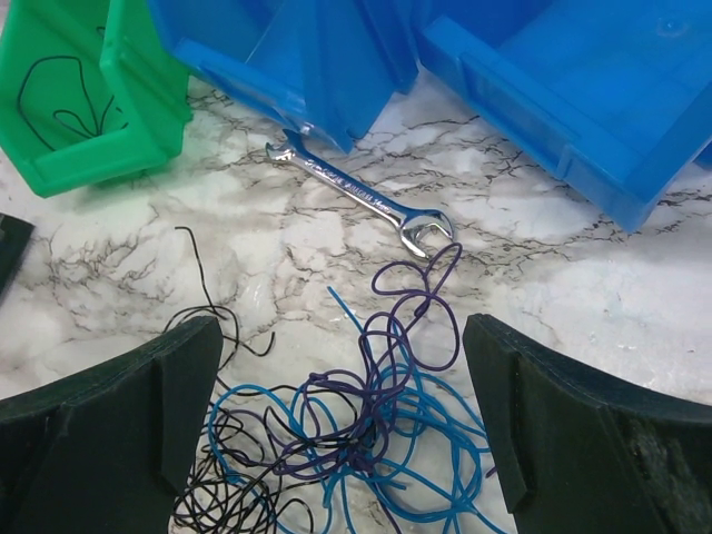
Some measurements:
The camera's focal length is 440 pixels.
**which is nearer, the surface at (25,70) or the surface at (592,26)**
surface at (592,26)

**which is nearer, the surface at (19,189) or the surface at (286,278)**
surface at (286,278)

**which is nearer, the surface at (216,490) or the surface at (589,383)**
surface at (589,383)

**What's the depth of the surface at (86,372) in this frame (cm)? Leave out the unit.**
9.5

